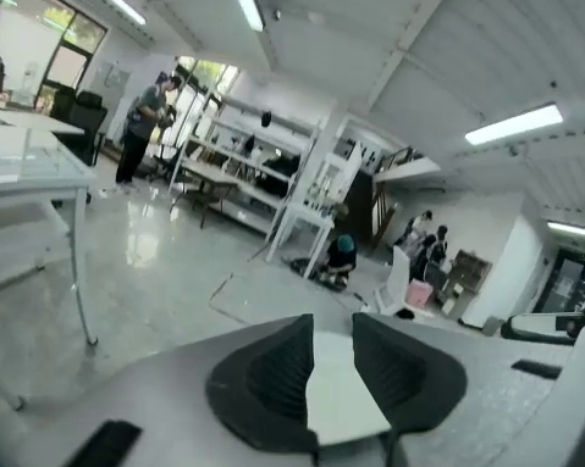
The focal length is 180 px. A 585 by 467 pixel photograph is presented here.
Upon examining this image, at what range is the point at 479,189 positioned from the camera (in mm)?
2847

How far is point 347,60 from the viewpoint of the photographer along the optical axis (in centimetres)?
192.5

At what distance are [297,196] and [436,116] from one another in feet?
8.834

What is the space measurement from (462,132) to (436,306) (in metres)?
3.422

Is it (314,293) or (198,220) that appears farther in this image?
(198,220)

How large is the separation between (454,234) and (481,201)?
1048mm

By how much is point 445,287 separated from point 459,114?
352.1 cm

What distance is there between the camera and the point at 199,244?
205.2 cm

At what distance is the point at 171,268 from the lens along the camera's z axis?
4.865ft

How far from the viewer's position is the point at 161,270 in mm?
1411

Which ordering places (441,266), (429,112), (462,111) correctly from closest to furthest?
1. (462,111)
2. (429,112)
3. (441,266)

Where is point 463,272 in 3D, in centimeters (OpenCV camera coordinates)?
(354.5, 89.5, 284.2)

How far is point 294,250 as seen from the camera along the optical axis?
3.133m

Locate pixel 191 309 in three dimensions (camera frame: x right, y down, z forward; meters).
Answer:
(-0.710, 0.516, 1.201)

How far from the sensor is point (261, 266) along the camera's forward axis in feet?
7.222

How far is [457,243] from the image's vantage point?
10.762 ft

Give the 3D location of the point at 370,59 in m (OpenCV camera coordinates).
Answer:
(0.903, -2.296, 1.684)

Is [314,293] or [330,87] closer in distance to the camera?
[314,293]

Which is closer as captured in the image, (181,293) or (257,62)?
(181,293)

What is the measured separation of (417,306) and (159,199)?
3586mm

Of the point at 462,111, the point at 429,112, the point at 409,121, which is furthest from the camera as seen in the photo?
the point at 409,121

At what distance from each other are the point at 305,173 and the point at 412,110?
212.7 centimetres

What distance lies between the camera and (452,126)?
1934 millimetres
